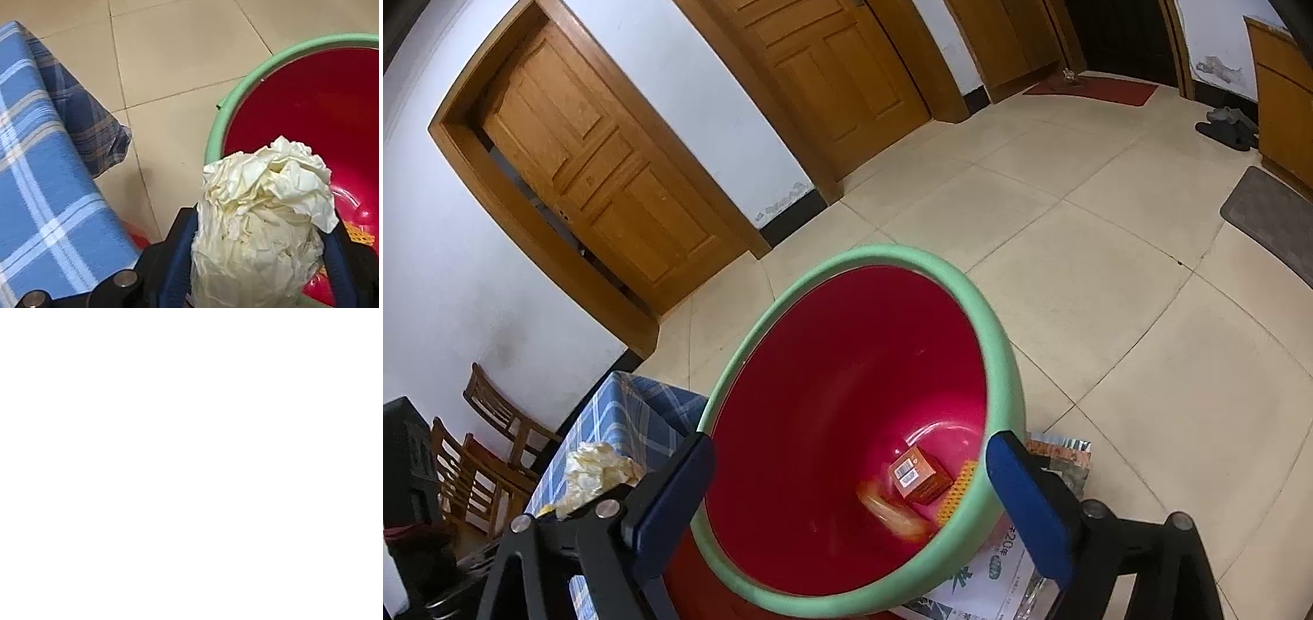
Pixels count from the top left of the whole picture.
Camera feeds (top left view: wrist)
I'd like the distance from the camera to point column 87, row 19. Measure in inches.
Approx. 46.8 inches.
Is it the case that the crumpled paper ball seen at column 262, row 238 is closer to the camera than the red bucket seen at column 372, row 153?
Yes.
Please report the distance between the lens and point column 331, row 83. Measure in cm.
Approx. 28.8 centimetres.
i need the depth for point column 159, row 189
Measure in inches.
Approx. 31.0 inches.
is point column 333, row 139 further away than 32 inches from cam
No.
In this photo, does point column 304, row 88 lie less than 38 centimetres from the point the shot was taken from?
Yes.
